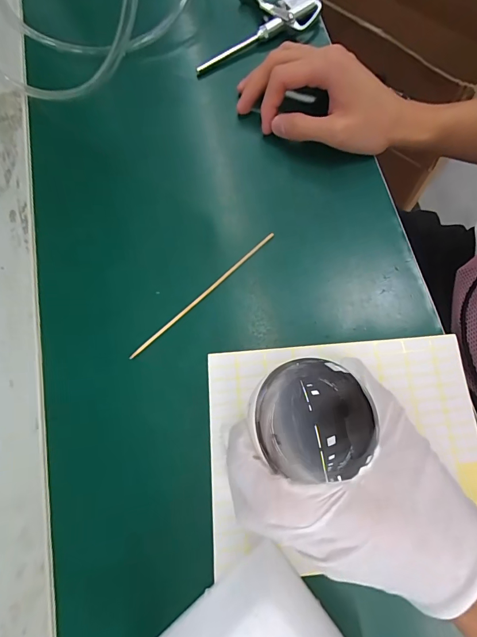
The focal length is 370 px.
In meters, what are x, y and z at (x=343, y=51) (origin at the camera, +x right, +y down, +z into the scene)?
(0.091, -0.225, 0.291)

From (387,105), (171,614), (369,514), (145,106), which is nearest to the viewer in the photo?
(369,514)

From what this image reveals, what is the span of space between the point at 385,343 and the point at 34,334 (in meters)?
0.274

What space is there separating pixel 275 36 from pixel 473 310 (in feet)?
1.211

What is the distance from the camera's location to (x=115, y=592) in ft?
0.839

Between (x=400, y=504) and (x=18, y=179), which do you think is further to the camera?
(x=18, y=179)

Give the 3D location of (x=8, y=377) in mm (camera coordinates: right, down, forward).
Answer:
(-165, 42, 296)

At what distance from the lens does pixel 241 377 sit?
0.903 ft

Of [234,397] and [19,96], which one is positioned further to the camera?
[19,96]

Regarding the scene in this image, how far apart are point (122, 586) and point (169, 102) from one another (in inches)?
15.05

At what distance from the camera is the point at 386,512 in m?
0.181

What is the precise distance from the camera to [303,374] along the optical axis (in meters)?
0.217

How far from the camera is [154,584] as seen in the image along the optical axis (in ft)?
0.842

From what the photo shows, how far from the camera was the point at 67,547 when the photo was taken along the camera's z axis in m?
0.269

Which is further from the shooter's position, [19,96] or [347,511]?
[19,96]

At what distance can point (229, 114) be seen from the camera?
1.133ft

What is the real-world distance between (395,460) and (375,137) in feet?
0.851

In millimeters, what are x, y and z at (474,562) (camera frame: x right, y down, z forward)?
(124, 126, 182)

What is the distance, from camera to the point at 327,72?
284 mm

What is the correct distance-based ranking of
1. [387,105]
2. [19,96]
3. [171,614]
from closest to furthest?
[171,614], [387,105], [19,96]

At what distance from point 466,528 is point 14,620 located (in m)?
0.275

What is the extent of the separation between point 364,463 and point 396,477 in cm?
1.8

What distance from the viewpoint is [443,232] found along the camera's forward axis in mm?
500
